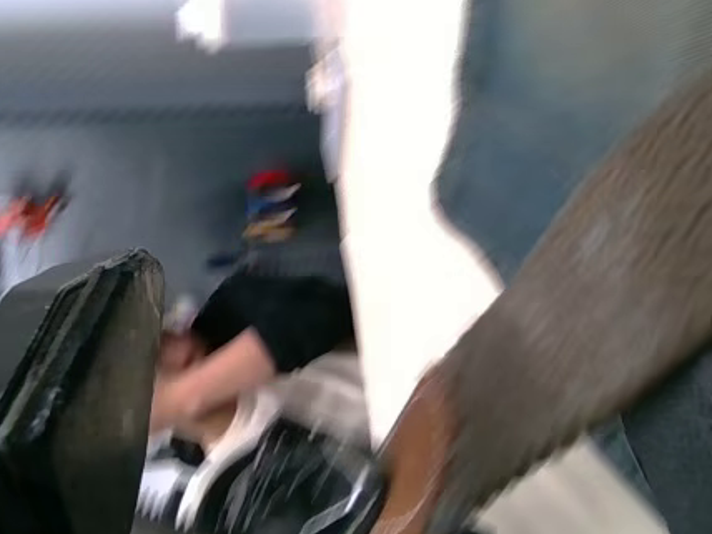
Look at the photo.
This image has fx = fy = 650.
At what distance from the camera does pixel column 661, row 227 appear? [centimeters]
about 7.2 cm
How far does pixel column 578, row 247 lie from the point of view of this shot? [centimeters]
about 8.4 cm
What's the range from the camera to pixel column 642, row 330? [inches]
about 3.0 in
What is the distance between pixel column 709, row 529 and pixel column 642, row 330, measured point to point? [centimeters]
about 2.2 cm
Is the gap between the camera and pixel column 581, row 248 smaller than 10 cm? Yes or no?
yes
